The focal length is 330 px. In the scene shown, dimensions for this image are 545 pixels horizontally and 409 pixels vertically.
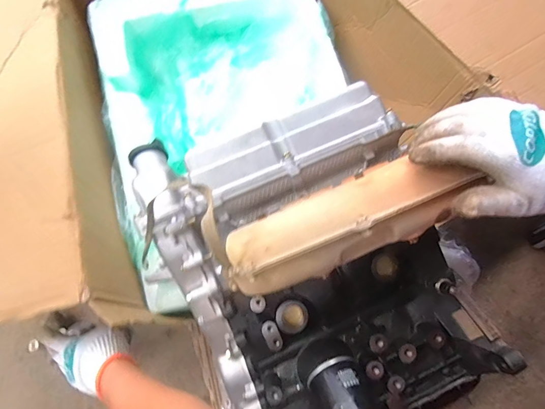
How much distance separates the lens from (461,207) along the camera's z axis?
0.975 ft

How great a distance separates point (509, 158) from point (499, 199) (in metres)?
0.04

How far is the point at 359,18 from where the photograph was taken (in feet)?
2.31

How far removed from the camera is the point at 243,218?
0.46 meters

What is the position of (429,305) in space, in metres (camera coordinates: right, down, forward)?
(0.224, 0.144, 0.468)

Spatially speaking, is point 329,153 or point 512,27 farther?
point 512,27

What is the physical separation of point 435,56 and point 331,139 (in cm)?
28.7

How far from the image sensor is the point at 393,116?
1.480 feet

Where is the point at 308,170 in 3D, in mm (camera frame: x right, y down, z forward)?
(50, -46, 452)

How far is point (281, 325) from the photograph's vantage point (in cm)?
46.3

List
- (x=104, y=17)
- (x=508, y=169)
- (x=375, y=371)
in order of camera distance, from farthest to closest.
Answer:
1. (x=104, y=17)
2. (x=375, y=371)
3. (x=508, y=169)

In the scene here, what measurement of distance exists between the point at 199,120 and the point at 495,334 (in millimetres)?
643

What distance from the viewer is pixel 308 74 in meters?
0.73

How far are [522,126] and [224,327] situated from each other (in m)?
0.41

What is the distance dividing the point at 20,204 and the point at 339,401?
497 mm

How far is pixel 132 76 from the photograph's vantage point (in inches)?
27.15

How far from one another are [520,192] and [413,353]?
24.9 centimetres

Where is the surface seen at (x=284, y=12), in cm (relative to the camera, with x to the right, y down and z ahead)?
(2.7, -43.0, 73.8)

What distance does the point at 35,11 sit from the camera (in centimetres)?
60.4

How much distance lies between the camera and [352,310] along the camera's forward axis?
47.6cm

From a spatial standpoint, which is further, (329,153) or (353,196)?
(329,153)

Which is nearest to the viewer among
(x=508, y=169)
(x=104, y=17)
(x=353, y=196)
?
(x=508, y=169)

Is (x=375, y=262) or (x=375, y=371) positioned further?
(x=375, y=262)
